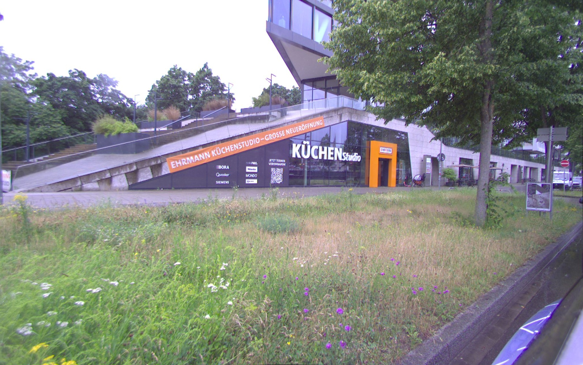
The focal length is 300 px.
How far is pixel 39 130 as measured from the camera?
1237 inches

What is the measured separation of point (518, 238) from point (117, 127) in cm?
2014

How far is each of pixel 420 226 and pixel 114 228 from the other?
6.16 metres

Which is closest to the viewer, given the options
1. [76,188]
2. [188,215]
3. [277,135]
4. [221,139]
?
[188,215]

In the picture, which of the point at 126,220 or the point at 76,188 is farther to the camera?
the point at 76,188

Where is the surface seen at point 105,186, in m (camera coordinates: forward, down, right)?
(14.46, 0.33, -8.73)

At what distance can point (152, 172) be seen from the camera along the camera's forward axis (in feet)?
51.3

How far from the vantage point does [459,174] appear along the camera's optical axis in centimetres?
4087

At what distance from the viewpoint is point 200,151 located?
1719cm

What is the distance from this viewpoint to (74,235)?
4.70m

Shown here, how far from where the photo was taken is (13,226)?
469cm

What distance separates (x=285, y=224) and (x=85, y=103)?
4094 cm

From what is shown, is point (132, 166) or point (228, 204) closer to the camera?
point (228, 204)

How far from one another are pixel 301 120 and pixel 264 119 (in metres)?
2.95

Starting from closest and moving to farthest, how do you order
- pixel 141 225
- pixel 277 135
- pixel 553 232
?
pixel 141 225 < pixel 553 232 < pixel 277 135

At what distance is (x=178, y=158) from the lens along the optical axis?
1648 centimetres

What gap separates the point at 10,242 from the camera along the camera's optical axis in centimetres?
441

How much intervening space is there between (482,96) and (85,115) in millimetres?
40692

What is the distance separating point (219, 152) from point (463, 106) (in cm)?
1335

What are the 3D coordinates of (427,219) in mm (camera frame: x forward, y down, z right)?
(8236, 1057, 3838)

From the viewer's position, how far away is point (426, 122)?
30.9ft

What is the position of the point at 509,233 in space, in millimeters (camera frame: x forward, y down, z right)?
(6514, 1133, 4791)

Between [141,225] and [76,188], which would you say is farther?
[76,188]
